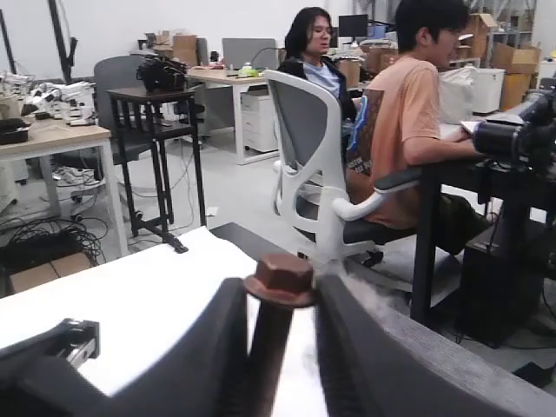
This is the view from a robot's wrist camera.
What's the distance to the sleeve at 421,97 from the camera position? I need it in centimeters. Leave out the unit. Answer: 135.7
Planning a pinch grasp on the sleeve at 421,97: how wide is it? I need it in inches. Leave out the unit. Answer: 4.5
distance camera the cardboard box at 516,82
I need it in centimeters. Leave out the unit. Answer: 511.5
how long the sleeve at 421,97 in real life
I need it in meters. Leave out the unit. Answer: 0.222
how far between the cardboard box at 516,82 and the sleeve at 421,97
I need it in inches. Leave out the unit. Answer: 179.2
